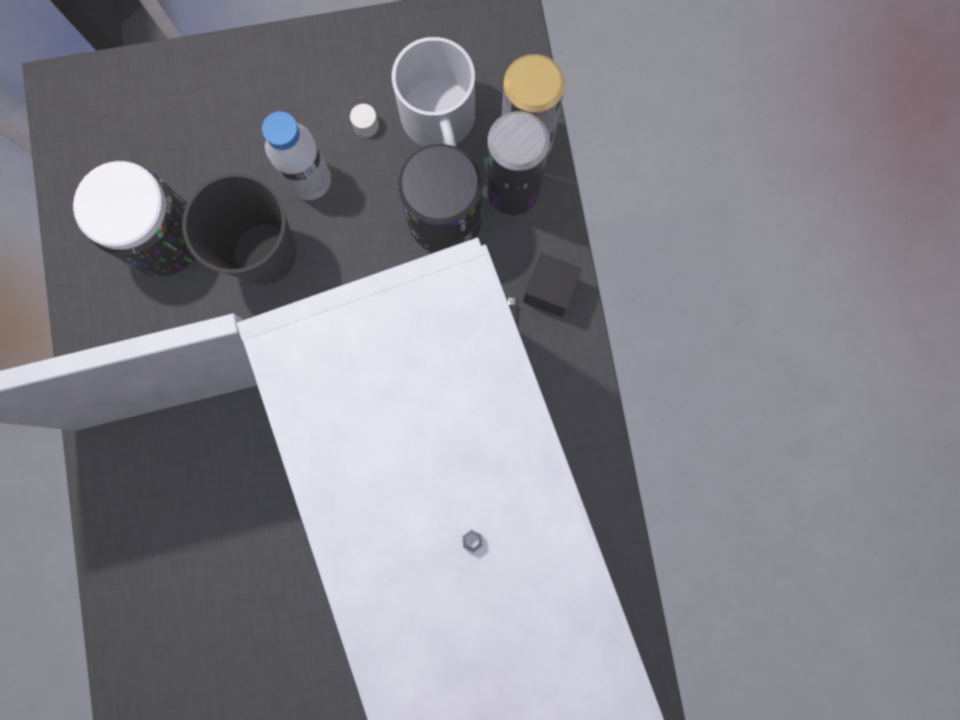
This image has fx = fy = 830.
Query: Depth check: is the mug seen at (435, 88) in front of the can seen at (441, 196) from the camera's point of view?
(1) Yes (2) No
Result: 2
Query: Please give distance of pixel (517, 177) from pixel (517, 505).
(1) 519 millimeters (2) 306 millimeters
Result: 2
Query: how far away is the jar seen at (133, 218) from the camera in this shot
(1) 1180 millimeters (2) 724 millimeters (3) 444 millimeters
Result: 2
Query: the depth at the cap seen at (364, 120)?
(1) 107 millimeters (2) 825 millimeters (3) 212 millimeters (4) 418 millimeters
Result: 2
